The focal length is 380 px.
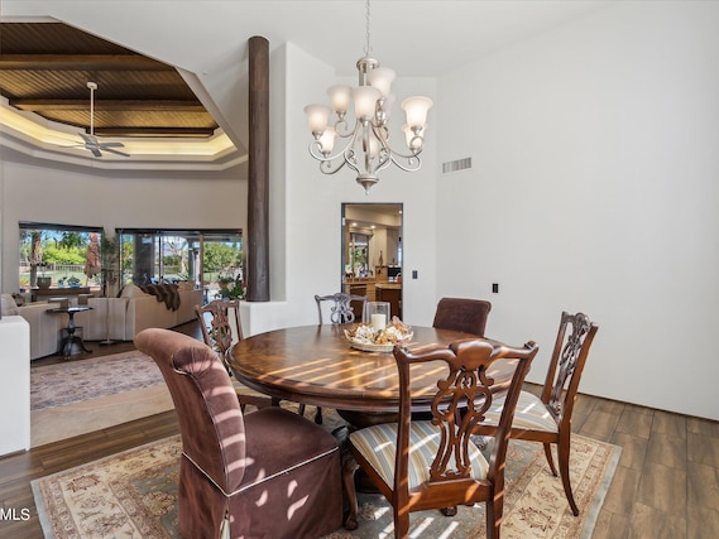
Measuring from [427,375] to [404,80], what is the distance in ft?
14.0

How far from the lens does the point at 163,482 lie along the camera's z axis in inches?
81.9

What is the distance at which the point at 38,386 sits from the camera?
364 centimetres

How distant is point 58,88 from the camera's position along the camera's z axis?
236 inches

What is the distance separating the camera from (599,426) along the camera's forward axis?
3044 millimetres

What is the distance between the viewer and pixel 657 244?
11.1 ft

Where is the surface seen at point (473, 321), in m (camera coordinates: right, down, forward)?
(0.88, 0.41, 3.05)

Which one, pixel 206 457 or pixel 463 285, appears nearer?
pixel 206 457

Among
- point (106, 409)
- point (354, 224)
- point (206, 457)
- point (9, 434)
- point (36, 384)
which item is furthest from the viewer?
point (354, 224)

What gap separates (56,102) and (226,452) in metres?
7.90

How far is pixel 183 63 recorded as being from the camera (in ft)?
14.3

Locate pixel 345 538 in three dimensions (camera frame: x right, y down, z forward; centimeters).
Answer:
(-6, 120, 170)

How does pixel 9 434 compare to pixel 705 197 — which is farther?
pixel 705 197

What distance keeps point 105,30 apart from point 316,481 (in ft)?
14.7

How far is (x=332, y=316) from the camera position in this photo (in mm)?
3097

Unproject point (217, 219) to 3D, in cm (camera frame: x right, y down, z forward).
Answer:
(-349, -124, 925)

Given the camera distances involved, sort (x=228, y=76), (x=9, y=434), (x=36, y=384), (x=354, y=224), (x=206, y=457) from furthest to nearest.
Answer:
(x=354, y=224) > (x=228, y=76) > (x=36, y=384) > (x=9, y=434) > (x=206, y=457)

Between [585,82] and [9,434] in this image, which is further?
[585,82]

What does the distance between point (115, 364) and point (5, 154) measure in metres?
5.39

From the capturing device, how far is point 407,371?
1.28m

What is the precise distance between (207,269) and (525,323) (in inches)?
311

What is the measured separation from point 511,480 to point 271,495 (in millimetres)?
1426

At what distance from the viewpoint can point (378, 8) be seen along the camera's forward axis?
3.54 metres
